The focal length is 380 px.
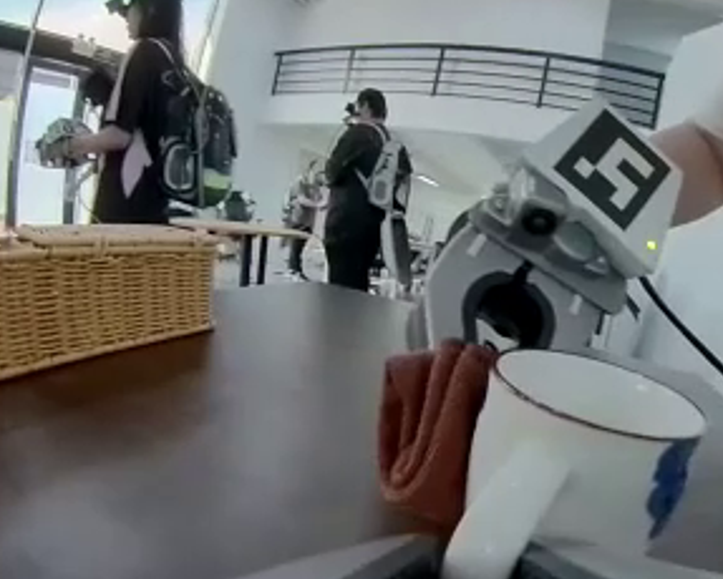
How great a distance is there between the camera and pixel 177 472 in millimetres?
189

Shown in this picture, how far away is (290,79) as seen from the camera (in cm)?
612.4

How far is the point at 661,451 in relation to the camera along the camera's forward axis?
0.079 m

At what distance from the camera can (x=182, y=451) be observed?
0.207m

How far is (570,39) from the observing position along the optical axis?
3956 mm

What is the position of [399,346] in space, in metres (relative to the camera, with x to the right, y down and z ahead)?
(0.045, 0.069, 0.461)

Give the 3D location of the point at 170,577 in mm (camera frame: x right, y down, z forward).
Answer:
(-81, 107, 122)

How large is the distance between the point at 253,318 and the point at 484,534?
452 mm

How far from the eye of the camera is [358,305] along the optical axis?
65.9 centimetres

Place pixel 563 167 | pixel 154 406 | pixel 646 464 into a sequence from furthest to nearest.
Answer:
pixel 154 406 > pixel 563 167 > pixel 646 464

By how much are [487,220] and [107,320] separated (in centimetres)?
32.4

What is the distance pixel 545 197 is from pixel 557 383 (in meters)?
0.092

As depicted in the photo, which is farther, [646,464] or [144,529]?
[144,529]

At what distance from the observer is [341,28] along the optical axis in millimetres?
5593

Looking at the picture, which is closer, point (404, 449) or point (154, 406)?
point (404, 449)

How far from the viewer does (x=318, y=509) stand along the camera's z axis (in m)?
0.171

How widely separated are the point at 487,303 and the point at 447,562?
14.2cm

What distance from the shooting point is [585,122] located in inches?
6.76

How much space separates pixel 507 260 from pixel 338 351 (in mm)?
262

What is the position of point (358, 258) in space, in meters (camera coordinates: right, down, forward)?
(-0.019, -0.198, 2.434)

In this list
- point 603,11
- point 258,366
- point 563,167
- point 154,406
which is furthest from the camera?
point 603,11

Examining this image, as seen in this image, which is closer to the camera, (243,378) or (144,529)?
(144,529)

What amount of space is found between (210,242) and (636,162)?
39.0cm
